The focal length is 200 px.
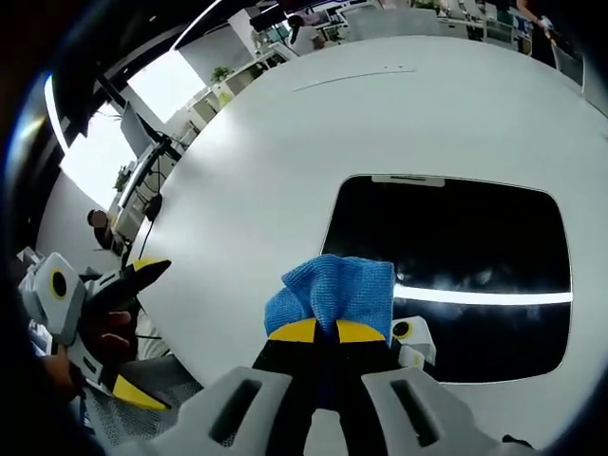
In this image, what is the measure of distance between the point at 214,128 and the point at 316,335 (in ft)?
2.33

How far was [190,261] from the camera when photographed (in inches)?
9.67

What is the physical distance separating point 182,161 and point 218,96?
3.76m

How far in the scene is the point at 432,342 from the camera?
0.324ft

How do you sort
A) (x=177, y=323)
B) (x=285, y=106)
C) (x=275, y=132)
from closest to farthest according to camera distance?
(x=177, y=323) → (x=275, y=132) → (x=285, y=106)

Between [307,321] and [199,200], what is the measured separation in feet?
1.03

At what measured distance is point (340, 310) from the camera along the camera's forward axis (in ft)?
0.36

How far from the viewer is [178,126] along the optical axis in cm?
355.0

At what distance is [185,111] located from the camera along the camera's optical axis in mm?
3503

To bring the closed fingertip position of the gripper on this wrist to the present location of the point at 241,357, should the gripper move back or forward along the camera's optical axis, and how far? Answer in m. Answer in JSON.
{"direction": "forward", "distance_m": 0.022}

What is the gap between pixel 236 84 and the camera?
2.90m

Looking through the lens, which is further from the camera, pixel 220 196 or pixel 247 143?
pixel 247 143

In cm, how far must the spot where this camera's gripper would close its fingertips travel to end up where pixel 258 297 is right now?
7.9

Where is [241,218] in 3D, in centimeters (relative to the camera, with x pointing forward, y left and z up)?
(23.8, 9.2, 1.6)

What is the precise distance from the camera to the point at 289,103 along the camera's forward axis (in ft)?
1.25

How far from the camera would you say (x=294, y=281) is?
0.403 ft

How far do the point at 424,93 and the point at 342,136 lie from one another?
168 mm

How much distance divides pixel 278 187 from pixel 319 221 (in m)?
0.08

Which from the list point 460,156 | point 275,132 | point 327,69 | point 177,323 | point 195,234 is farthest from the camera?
point 327,69

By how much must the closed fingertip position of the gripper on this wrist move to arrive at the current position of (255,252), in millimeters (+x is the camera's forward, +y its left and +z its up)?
(74, 75, 33)

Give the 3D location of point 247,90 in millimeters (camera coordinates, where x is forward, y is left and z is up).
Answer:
(705, 310, 635)

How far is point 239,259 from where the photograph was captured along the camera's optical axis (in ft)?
0.68

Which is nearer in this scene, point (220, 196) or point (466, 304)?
point (466, 304)

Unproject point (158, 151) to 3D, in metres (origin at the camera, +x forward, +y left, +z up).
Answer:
(0.600, 0.668, 0.335)

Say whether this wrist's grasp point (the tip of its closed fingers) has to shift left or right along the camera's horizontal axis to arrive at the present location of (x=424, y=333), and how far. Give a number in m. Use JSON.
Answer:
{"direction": "right", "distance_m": 0.059}

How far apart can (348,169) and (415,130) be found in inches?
3.97

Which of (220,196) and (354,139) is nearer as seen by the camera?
(354,139)
